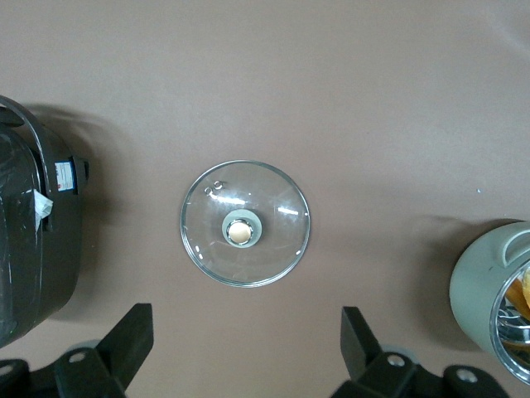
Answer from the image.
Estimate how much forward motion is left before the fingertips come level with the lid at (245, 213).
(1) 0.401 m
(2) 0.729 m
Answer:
1
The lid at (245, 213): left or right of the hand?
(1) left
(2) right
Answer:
1
